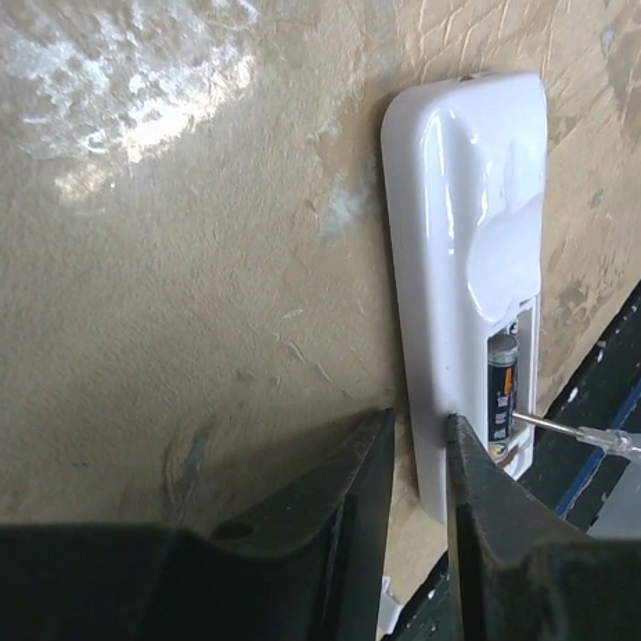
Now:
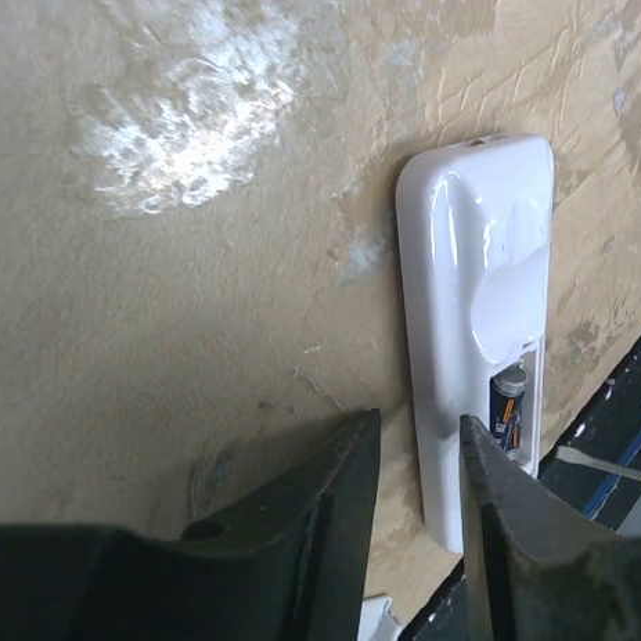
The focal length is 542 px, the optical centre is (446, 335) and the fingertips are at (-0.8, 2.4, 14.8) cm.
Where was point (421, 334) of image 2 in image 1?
[413, 292]
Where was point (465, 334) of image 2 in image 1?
[462, 290]
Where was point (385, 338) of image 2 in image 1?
[372, 299]
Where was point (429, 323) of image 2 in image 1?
[423, 279]
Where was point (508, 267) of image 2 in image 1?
[506, 216]
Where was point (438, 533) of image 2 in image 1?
[433, 510]
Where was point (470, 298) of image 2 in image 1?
[466, 250]
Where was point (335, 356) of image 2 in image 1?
[319, 320]
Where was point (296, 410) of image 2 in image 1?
[279, 381]
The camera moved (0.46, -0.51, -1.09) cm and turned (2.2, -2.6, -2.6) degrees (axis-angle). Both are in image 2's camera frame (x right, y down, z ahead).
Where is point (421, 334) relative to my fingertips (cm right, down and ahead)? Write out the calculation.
In image 1: (413, 292)
Lens distortion: small
Without the rotation = (413, 292) rotated by (-2.2, 2.6, 2.6) degrees = (439, 312)
Shift in y = 312 - 334 = -22 px
Pixels from centre = 312 - 335 = -23 px
Depth = (focal length * move down - pixels from centre * move ahead) / shift = (542 * (-0.51) - (-23) * (-1.09)) / (-22) = (-276.42 - 25.07) / (-22) = -301.49 / (-22) = 13.7 cm
Right of the camera = (x - centre x) * depth / focal length = (421 - 446) * 13.7 / 542 = -0.6 cm
Down from the camera = (y - centre y) * depth / focal length = (334 - 335) * 13.7 / 542 = 0.0 cm
Offset = (right, down, depth) - fingertips = (-0.6, 0.0, 13.7) - (-0.8, 2.4, 14.8) = (0.2, -2.4, -1.1) cm
Between the fingers? no
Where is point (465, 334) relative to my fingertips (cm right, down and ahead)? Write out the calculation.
In image 1: (462, 290)
Lens distortion: small
Without the rotation = (462, 290) rotated by (-2.2, 2.6, 2.6) degrees = (488, 312)
Shift in x = 488 - 465 = 23 px
Pixels from centre = 488 - 446 = 42 px
Depth = (focal length * move right - pixels from centre * move ahead) / shift = (542 * 0.46 - 42 * (-1.09)) / 23 = (249.32 - (-45.78)) / 23 = 295.1 / 23 = 12.8 cm
Right of the camera = (x - centre x) * depth / focal length = (465 - 446) * 12.8 / 542 = 0.4 cm
Down from the camera = (y - centre y) * depth / focal length = (334 - 335) * 12.8 / 542 = 0.0 cm
Offset = (right, down, depth) - fingertips = (0.4, 0.0, 12.8) - (-0.8, 2.4, 14.8) = (1.2, -2.4, -2.0) cm
Between the fingers? no
